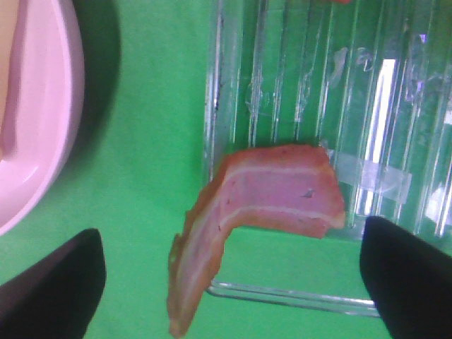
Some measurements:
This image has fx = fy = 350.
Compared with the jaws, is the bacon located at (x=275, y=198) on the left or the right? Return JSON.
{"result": "right"}
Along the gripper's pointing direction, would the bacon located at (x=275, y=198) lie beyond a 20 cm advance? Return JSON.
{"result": false}
